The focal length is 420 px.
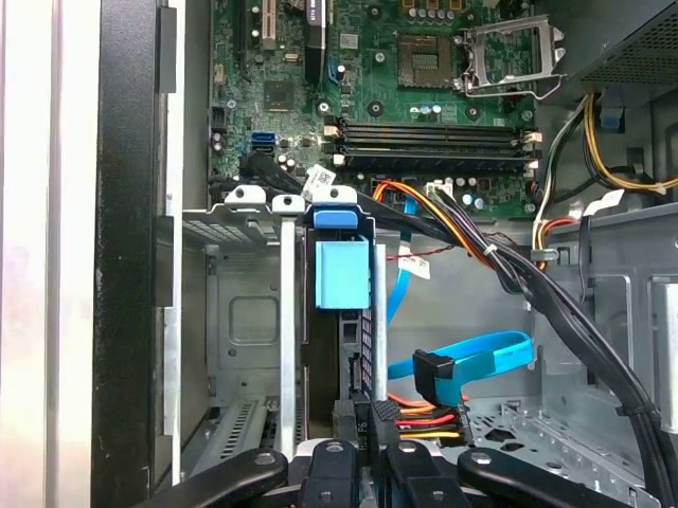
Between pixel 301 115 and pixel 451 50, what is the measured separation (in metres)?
0.126

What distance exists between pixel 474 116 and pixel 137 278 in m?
0.271

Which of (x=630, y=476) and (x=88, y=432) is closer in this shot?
(x=88, y=432)

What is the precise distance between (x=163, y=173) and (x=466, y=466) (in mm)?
131

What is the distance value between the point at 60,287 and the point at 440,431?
149 mm

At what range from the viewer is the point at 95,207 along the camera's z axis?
13.9 centimetres

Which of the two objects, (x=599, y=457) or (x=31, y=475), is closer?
(x=31, y=475)

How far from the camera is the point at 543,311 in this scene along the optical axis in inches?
8.91

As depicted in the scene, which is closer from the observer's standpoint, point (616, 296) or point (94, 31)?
point (94, 31)

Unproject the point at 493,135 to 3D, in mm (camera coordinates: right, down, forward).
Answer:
(117, -91, 311)

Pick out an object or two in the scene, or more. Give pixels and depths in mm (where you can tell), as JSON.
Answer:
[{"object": "disk", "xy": [323, 365], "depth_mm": 166}, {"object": "blue flat cable", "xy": [466, 361]}]

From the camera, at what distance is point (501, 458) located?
10.7cm

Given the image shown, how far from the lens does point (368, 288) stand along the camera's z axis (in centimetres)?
16.4

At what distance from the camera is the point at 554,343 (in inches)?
10.70

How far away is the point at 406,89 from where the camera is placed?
1.029 feet

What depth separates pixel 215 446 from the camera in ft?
0.706

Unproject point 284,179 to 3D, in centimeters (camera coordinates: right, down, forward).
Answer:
(-3.0, -4.6, 24.1)

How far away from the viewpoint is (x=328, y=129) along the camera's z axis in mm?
289
